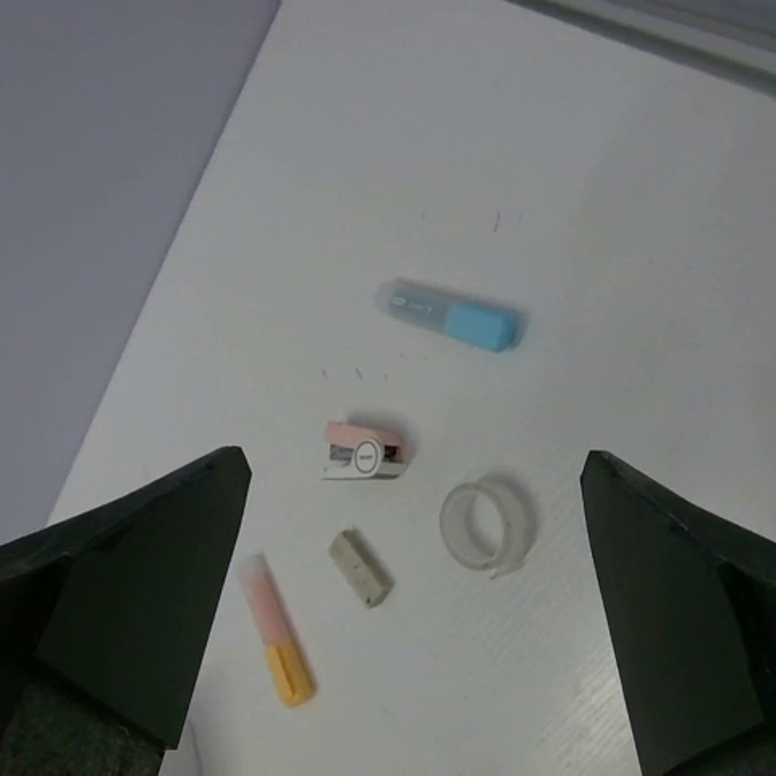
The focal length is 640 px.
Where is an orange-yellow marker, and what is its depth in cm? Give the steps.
Position in the image: (295, 686)
Opposite edges: (246, 560), (300, 701)
Span in pixels = √((300 − 246)² + (701 − 560)²) = 151 px
Physical span ≈ 11.7 cm
Depth = focal length × physical span ÷ span in pixels = 640 × 11.7 ÷ 151 = 49.6 cm
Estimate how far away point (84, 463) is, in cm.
73.1
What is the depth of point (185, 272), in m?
0.639
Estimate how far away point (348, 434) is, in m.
0.430
